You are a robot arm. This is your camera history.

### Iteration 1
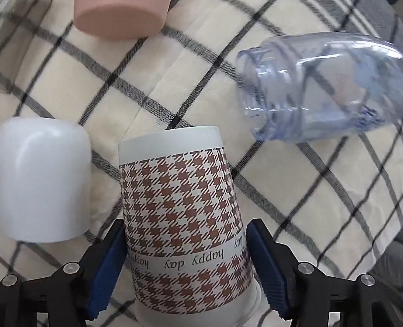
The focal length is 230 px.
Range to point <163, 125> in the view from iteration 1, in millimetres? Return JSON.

{"value_mm": 153}

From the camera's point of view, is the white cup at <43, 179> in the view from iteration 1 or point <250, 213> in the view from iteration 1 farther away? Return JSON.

{"value": "point <250, 213> in the view from iteration 1"}


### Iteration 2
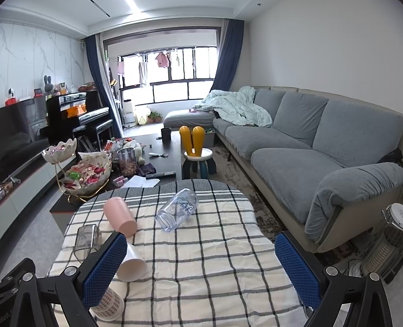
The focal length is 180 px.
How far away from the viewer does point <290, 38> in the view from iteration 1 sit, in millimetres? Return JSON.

{"value_mm": 109}

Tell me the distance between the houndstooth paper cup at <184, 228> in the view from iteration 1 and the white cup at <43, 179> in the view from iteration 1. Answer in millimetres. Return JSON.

{"value_mm": 79}

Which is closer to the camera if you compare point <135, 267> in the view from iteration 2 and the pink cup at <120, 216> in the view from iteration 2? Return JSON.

{"value": "point <135, 267> in the view from iteration 2"}

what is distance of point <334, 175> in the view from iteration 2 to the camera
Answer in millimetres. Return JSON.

{"value_mm": 493}

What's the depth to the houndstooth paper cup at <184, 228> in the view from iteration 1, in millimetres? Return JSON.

{"value_mm": 81}

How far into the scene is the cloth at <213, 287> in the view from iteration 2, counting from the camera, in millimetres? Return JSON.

{"value_mm": 285}

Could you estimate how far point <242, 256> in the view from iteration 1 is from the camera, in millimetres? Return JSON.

{"value_mm": 92}

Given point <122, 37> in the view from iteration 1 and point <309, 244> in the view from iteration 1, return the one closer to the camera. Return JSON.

{"value": "point <122, 37> in the view from iteration 1"}

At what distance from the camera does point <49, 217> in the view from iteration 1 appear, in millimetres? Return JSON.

{"value_mm": 100}

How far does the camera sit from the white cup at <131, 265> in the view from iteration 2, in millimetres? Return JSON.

{"value_mm": 285}

